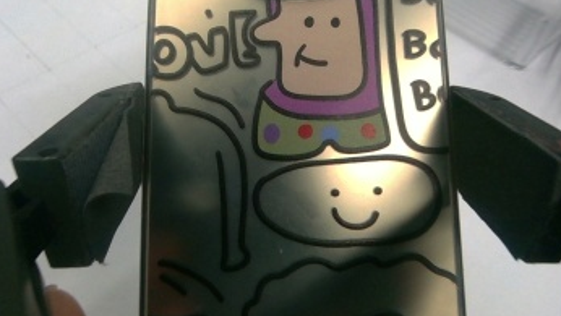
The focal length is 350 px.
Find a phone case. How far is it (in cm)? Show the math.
Pixel: (302, 217)
Endpoints: (148, 126), (446, 126)
Apparent size = 446 - 148 = 298 px
Real size ≈ 7.2 cm
Distance = focal length · real size / apparent size = 350 · 7.2 / 298 = 8.5 cm
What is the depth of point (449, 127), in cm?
8.6
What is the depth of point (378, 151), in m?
0.08
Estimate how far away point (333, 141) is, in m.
0.08
